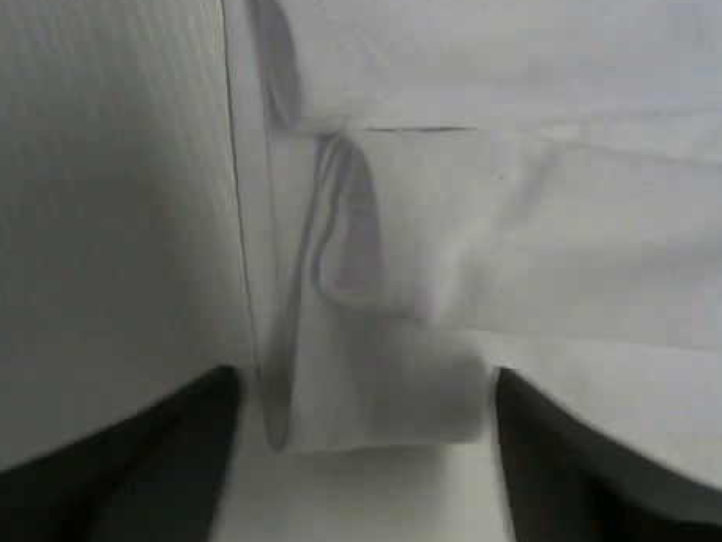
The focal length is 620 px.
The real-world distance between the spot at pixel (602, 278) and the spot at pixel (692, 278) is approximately 2.7 centimetres.
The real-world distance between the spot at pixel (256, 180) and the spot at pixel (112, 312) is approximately 4.4 centimetres.
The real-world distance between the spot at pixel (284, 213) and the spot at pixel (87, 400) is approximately 6.4 centimetres.
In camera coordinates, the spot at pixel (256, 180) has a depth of 13.9 centimetres.
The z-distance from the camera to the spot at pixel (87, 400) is 14.5 centimetres.
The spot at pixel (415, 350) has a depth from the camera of 15.5 centimetres.
